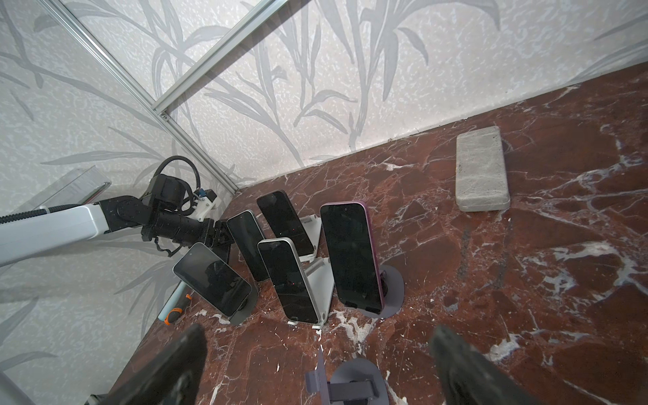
Check the distance from my fingertips to the purple-grey phone stand at x=356, y=383.
Answer:
24.7 cm.
how far is the purple phone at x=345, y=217 away from the gripper tips
Answer:
20.8 cm.
